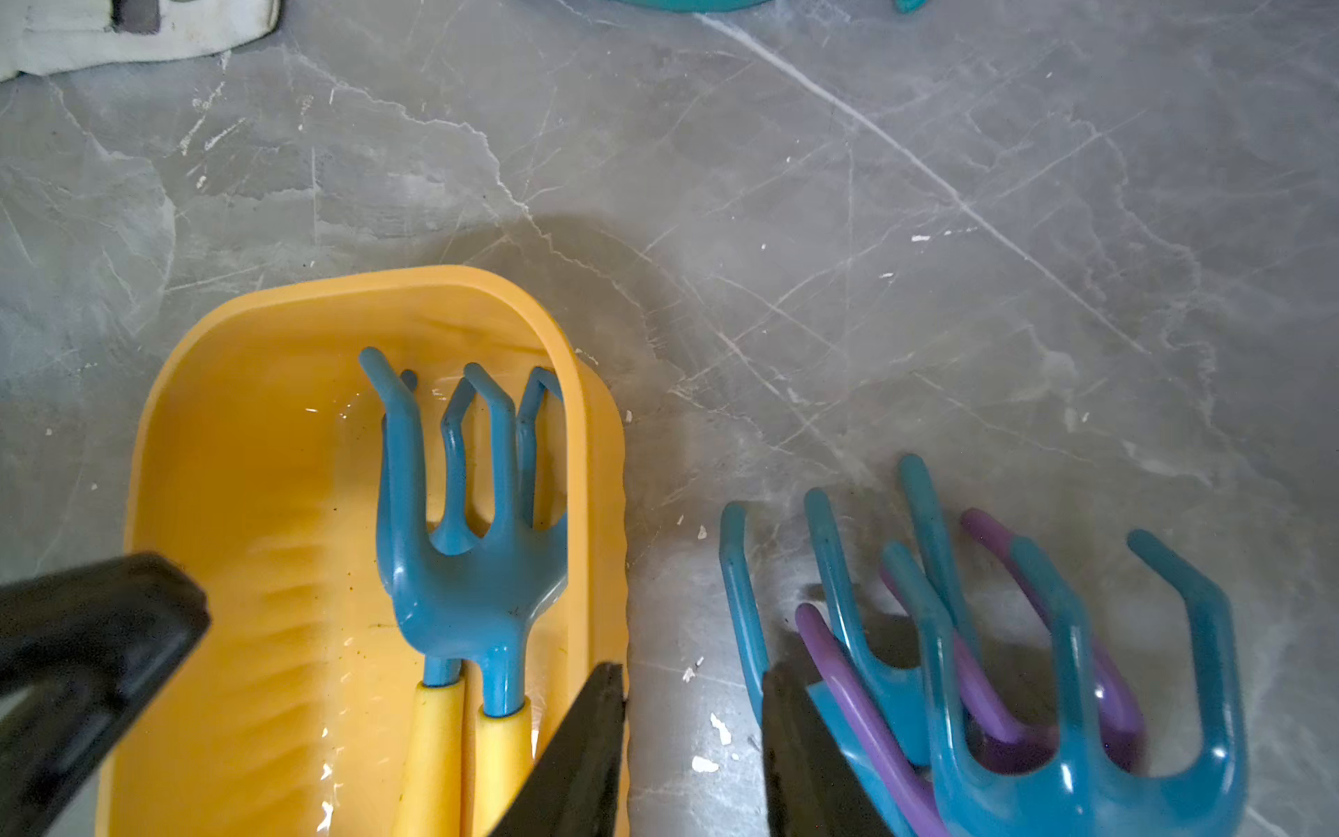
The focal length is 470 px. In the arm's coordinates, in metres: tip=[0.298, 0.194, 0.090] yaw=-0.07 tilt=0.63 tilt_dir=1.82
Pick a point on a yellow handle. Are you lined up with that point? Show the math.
Yellow handle: at (429, 789)
Where the gripper would land if lowered straight down: (727, 607)
Gap right in the picture ≈ -0.106 m
Gap up in the picture ≈ -0.063 m
Picture right, in the arm's axes = (cos(yaw), sin(yaw)) = (cos(-0.07), sin(-0.07)) = (0.998, -0.070)
Picture up, in the arm's axes = (-sin(yaw), cos(yaw)) = (0.070, 0.998)
Move = gap right × picture right + gap up × picture up = -0.106 × (0.998, -0.070) + (-0.063) × (0.070, 0.998) = (-0.110, -0.055) m
Goal = tip + move = (0.298, 0.194) + (-0.110, -0.055) = (0.188, 0.139) m
Distance to move = √((-0.110)² + (-0.055)²) = 0.123 m
Lined up (within 0.02 m)? 0.123 ≥ 0.02, so no
